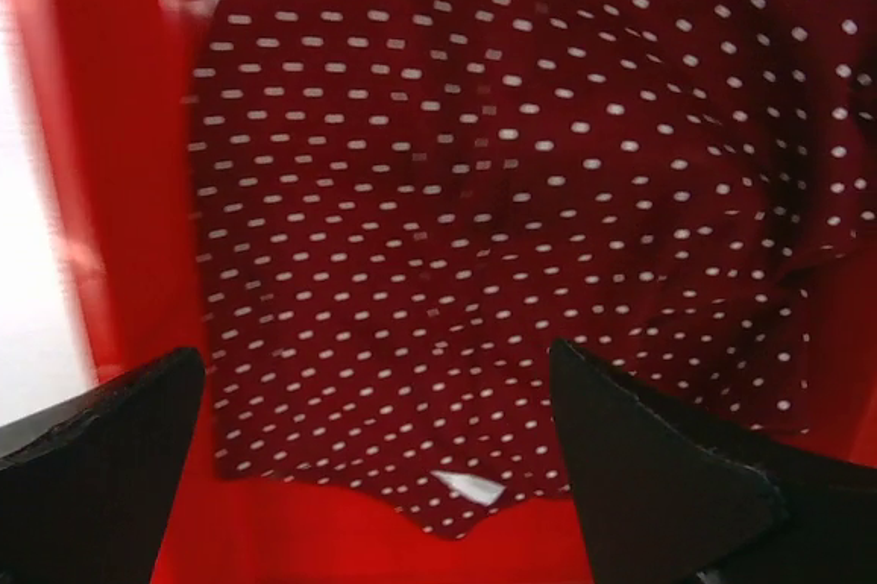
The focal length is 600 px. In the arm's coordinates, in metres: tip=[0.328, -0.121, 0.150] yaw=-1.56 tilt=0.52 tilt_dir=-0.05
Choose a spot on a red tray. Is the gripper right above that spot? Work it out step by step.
Red tray: pixel (105, 138)
Going straight down, the gripper lands at: (373, 241)
Gap right in the picture: about -0.082 m
Gap up in the picture: about 0.048 m
Picture right, in the arm's axes = (cos(yaw), sin(yaw)) = (cos(-1.56), sin(-1.56)) = (0.011, -1.000)
Picture up, in the arm's axes = (-sin(yaw), cos(yaw)) = (1.000, 0.011)
Move = gap right * picture right + gap up * picture up = -0.082 * (0.011, -1.000) + 0.048 * (1.000, 0.011) = (0.047, 0.083) m
Target = tip + move = (0.328, -0.121) + (0.047, 0.083) = (0.375, -0.038) m
Length of the move = sqrt(0.047^2 + 0.083^2) = 0.095 m
Lined up (within 0.02 m)? 0.095 >= 0.02, so no
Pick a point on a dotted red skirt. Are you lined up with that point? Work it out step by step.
Dotted red skirt: pixel (512, 214)
Going straight down, the gripper lands at: (373, 241)
Gap right in the picture: about 0.047 m
Gap up in the picture: about 0.019 m
Picture right, in the arm's axes = (cos(yaw), sin(yaw)) = (cos(-1.56), sin(-1.56)) = (0.011, -1.000)
Picture up, in the arm's axes = (-sin(yaw), cos(yaw)) = (1.000, 0.011)
Move = gap right * picture right + gap up * picture up = 0.047 * (0.011, -1.000) + 0.019 * (1.000, 0.011) = (0.020, -0.047) m
Target = tip + move = (0.328, -0.121) + (0.020, -0.047) = (0.348, -0.168) m
Length of the move = sqrt(0.020^2 + (-0.047)^2) = 0.051 m
Lined up (within 0.02 m)? 0.051 >= 0.02, so no
